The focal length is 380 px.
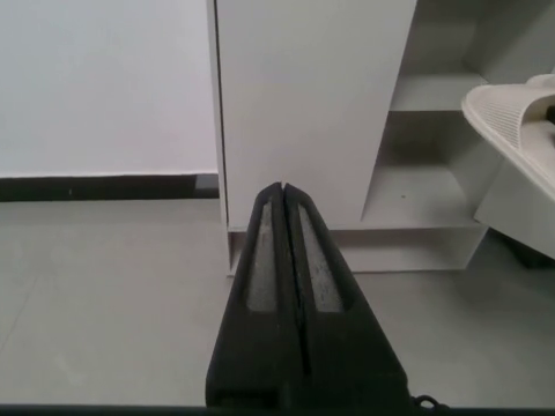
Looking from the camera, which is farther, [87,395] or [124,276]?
[124,276]

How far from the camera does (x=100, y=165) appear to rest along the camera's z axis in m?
0.963

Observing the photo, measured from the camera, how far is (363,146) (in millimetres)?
668

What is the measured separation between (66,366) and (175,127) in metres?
0.577

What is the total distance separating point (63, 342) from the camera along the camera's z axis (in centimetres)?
71.9

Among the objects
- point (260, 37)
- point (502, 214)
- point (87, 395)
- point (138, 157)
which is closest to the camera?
point (260, 37)

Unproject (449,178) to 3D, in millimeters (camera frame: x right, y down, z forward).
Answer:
(401, -69, 917)

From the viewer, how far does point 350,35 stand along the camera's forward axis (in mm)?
544

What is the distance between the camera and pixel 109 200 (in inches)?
39.89

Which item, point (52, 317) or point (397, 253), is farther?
point (397, 253)

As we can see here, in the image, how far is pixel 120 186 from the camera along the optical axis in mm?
996

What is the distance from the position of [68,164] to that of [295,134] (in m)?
0.660

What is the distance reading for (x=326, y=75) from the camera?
57.7cm

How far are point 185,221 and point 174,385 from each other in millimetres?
422

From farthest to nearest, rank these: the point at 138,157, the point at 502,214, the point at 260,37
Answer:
the point at 138,157 > the point at 502,214 > the point at 260,37

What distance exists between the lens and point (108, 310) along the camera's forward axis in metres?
0.780

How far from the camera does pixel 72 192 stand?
988 mm

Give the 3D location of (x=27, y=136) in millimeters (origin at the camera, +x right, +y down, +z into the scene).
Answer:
(-625, -178, 892)

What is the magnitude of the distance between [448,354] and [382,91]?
53.2 cm

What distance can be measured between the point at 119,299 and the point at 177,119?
0.444 metres

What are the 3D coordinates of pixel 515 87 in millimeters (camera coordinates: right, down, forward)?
(273, -140, 454)

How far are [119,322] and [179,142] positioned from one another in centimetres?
45.6

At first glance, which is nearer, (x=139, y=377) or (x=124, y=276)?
(x=139, y=377)
